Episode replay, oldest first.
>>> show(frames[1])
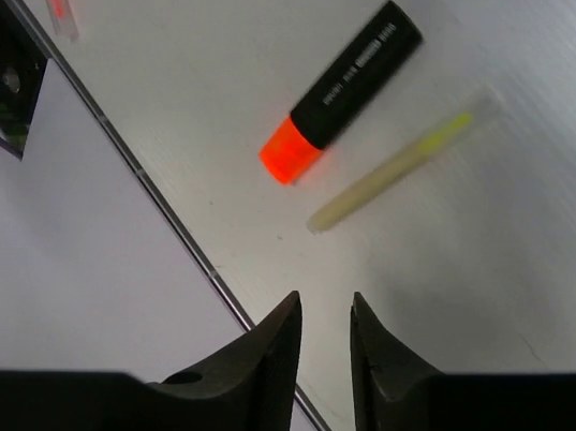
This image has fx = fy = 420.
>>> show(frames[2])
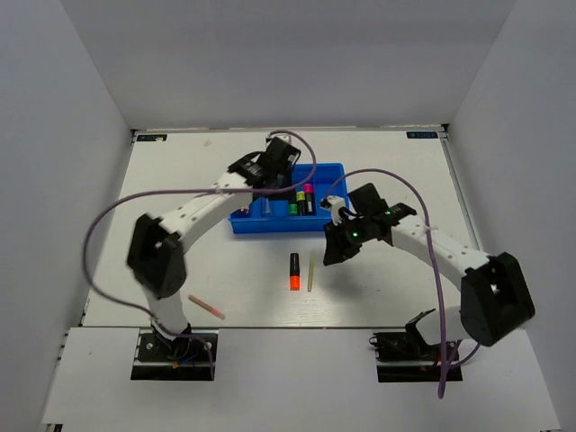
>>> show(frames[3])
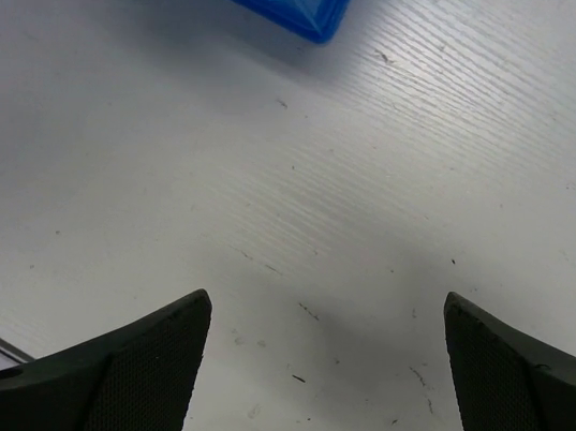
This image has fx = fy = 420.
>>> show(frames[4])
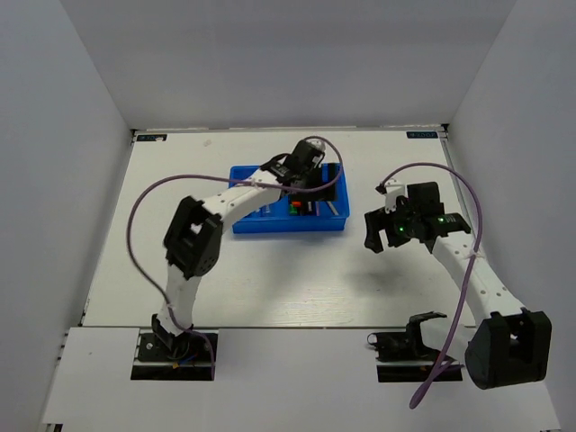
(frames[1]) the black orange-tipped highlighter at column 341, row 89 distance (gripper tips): 4.2 inches
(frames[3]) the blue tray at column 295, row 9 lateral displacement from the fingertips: left: 0.6 inches
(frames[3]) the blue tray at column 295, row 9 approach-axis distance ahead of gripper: 4.8 inches
